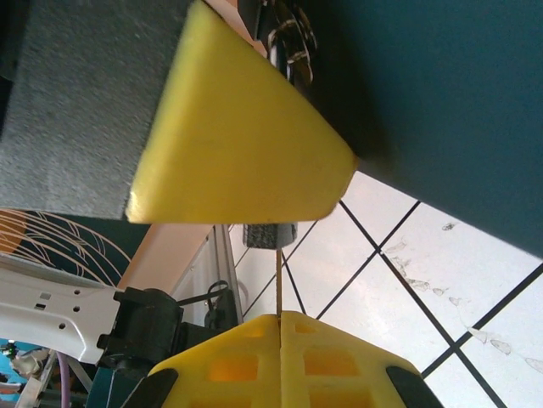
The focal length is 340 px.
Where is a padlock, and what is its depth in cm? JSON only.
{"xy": [270, 235], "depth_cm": 7.3}
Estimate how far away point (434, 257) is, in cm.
23.7
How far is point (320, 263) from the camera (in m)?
0.34
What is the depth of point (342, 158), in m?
0.06
